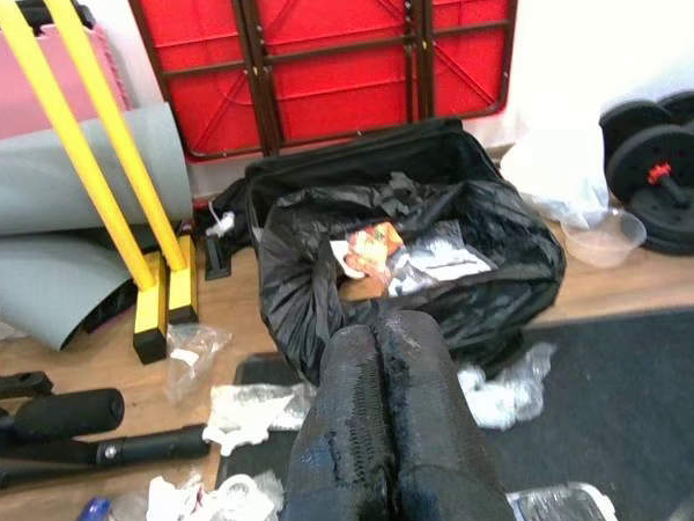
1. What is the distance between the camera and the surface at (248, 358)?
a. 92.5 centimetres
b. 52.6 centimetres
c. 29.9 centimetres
a
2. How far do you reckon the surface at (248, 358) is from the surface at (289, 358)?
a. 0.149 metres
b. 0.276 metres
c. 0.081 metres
b
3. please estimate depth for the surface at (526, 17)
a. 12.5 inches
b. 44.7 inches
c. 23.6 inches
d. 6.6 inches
b
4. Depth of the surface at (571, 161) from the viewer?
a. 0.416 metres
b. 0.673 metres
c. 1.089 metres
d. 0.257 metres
c
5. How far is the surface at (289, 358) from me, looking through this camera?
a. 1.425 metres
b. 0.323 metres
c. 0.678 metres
c
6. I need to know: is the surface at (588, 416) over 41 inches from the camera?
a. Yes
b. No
b
